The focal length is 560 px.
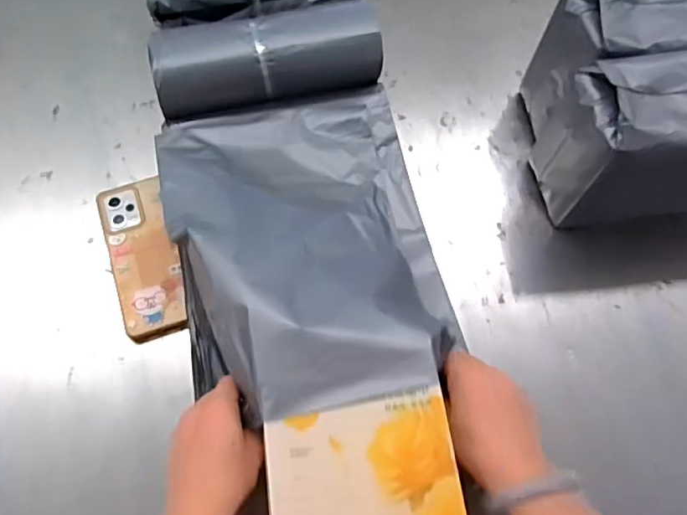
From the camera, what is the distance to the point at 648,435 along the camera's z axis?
1.591ft

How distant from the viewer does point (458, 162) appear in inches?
23.66

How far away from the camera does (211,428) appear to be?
1.301ft

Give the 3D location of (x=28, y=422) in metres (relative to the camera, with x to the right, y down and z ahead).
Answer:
(-0.272, 0.142, 0.463)

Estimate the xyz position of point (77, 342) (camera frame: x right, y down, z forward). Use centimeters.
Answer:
(-24.6, 7.9, 49.9)

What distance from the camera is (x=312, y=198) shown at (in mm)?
531

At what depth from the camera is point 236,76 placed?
22.37 inches

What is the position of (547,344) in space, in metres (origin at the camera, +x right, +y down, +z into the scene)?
(0.181, 0.078, 0.514)

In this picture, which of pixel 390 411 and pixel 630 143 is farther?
pixel 630 143

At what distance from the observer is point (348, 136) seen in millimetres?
594

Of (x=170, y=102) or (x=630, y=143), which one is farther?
(x=170, y=102)

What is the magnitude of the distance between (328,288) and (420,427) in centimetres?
12.2

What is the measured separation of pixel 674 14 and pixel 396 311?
0.352 meters

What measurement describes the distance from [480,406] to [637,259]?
250 millimetres

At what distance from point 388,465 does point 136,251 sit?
315 mm

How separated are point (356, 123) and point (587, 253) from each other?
26.4 centimetres

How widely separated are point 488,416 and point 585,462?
125 mm

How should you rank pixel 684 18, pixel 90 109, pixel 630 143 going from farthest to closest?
pixel 90 109
pixel 684 18
pixel 630 143

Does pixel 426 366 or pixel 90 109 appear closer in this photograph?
pixel 426 366

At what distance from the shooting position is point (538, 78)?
579 millimetres

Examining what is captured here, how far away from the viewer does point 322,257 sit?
461 mm

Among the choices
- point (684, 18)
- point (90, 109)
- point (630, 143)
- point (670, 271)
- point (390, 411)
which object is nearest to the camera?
point (390, 411)

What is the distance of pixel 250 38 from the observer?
57.2 centimetres
